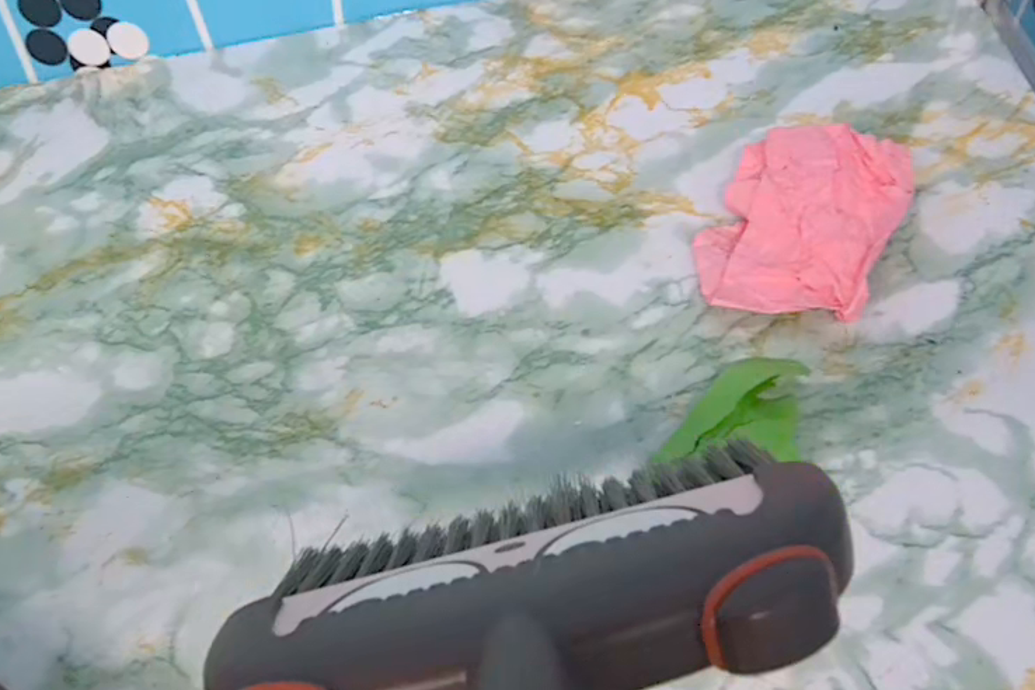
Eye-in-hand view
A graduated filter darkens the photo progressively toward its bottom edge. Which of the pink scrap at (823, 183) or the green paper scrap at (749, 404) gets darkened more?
The green paper scrap.
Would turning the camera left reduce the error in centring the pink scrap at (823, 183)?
No.
